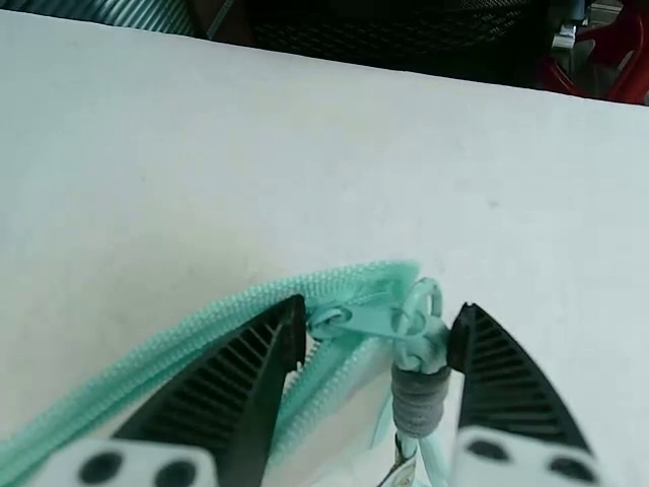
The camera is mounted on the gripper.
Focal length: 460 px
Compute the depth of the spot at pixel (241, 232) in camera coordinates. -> I'd estimate 31.3 cm.
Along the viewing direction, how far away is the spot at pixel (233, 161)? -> I'd estimate 33.0 cm.
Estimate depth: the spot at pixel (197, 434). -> Somewhere near 8.1 cm.
